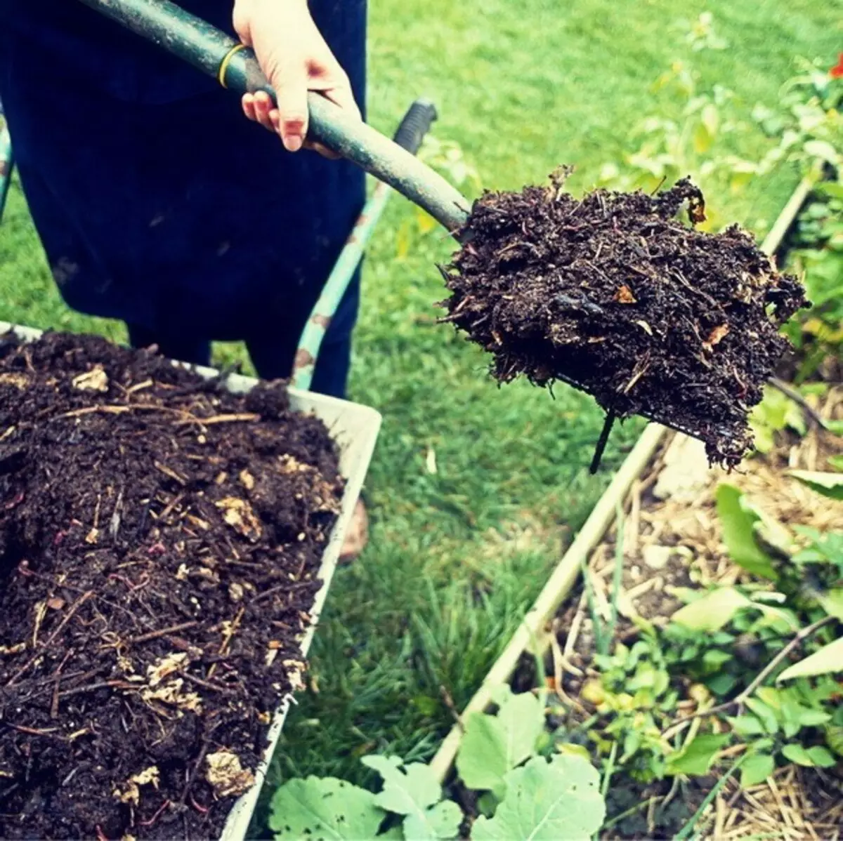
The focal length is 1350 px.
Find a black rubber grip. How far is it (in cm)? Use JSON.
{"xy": [416, 125], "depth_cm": 175.7}
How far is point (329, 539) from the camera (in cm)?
156.0
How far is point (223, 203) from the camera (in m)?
1.692
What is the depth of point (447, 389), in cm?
237.8
